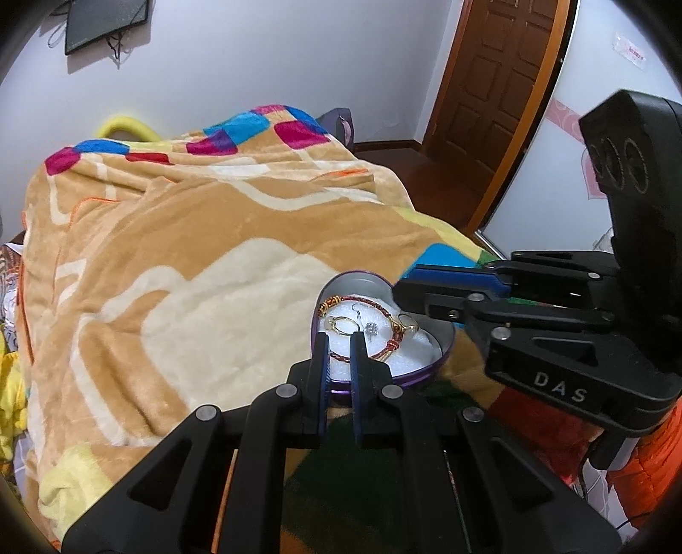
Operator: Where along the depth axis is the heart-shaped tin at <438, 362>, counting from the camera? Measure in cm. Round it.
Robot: I'd estimate 15 centimetres.
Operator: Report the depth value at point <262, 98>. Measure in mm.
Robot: Its depth is about 1075 millimetres.
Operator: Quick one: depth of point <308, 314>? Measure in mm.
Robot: Looks like 206 millimetres.
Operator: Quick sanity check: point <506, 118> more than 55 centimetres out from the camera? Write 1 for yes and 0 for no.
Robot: 1
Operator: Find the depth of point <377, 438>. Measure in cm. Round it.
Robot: I'd say 7 centimetres.
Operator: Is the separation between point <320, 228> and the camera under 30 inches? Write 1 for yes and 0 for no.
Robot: 1
